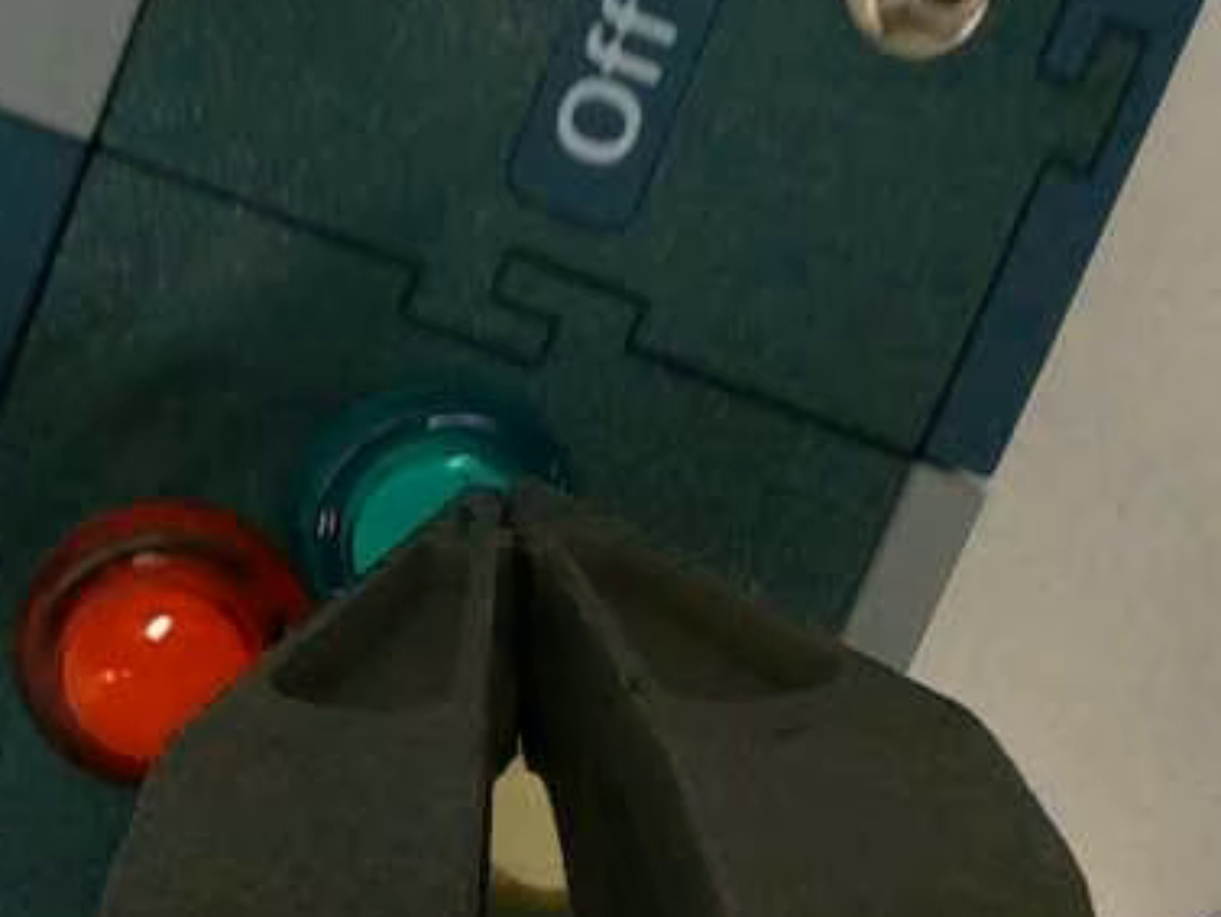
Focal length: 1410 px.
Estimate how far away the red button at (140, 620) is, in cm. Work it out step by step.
Actual size ≈ 3.0 cm
Endpoints: (41, 720), (238, 523)
Size in the image = √((238 - 41)² + (720 - 523)²) = 279 px
Distance from the camera = focal length × actual size / size in the image = 1410 × 3.0 / 279 = 15.2 cm
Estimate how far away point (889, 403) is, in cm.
16.2
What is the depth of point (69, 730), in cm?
15.4
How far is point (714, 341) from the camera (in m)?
0.16
